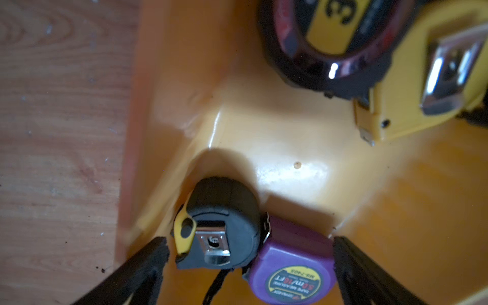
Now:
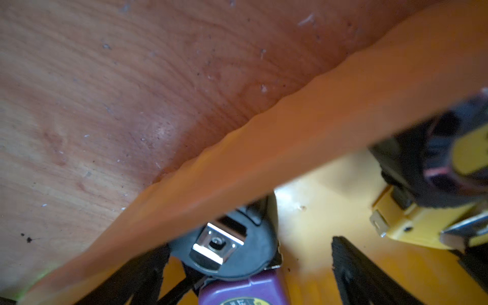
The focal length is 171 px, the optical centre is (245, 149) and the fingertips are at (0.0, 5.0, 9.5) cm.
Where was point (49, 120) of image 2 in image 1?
[79, 157]
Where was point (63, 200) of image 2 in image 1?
[112, 224]
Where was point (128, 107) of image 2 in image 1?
[124, 120]
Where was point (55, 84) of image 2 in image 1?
[73, 126]
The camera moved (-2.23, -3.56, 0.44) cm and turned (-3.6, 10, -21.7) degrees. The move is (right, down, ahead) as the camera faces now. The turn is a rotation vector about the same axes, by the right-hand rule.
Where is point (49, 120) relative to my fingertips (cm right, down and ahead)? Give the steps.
Match in image 1: (79, 157)
Lens distortion: small
With the camera's turn undone = (79, 157) rotated by (3.6, -10, 21.7) degrees = (20, 64)
Shift in y = 64 - 120 = -56 px
Pixels from centre = 64 - 149 = -85 px
Depth = (focal length * move down - pixels from centre * move ahead) / shift = (171 * (-3.56) - (-85) * 0.44) / (-56) = (-608.76 - (-37.4)) / (-56) = -571.36 / (-56) = 10.2 cm
Right of the camera = (x - centre x) * depth / focal length = (49 - 245) * 10.2 / 171 = -11.7 cm
Down from the camera = (y - centre y) * depth / focal length = (120 - 149) * 10.2 / 171 = -1.7 cm
From the fingertips = (right, down, depth) - fingertips = (-11.7, -1.7, 10.2) - (0.0, 5.0, 9.5) = (-11.7, -6.7, 0.7) cm
Between the fingers? no
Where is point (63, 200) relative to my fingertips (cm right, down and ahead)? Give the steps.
Match in image 1: (112, 224)
Lens distortion: small
With the camera's turn undone = (112, 224) rotated by (3.6, -10, 21.7) degrees = (38, 155)
Shift in y = 155 - 200 = -45 px
Pixels from centre = 155 - 149 = 6 px
Depth = (focal length * move down - pixels from centre * move ahead) / shift = (171 * (-3.56) - 6 * 0.44) / (-45) = (-608.76 - 2.64) / (-45) = -611.4 / (-45) = 13.6 cm
Right of the camera ≈ -14.5 cm
Down from the camera ≈ 3.9 cm
From the fingertips = (right, down, depth) - fingertips = (-14.5, 3.9, 13.6) - (0.0, 5.0, 9.5) = (-14.5, -1.1, 4.1) cm
Between the fingers? no
